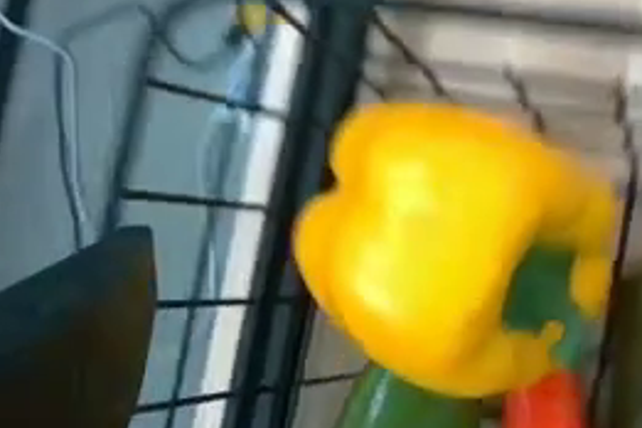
Q: To centre the yellow pepper located at (461, 195) in the photo, should the camera be panned right or left? Format: JSON
A: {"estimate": "right"}
Q: Cropping away the half of the image with the yellow pepper located at (461, 195), which half would be kept, left or right? Format: JSON
A: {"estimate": "left"}
